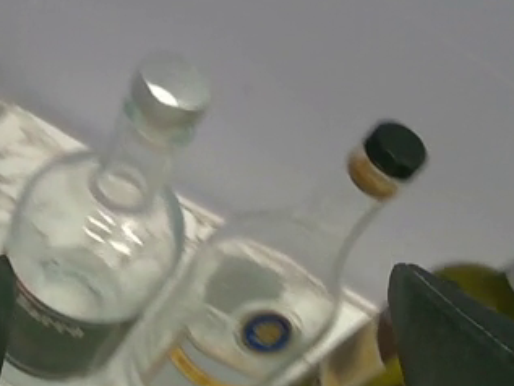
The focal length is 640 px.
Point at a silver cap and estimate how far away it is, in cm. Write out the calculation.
Position in the image: (167, 104)
Endpoints: (134, 78), (203, 112)
Apparent span = √((203 − 134)² + (112 − 78)²) = 77 px
True span ≈ 3.1 cm
Depth = focal length × true span / apparent span = 640 × 3.1 / 77 = 25.8 cm
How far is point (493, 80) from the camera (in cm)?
42.5
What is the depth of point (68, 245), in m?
0.309
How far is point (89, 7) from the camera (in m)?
0.471
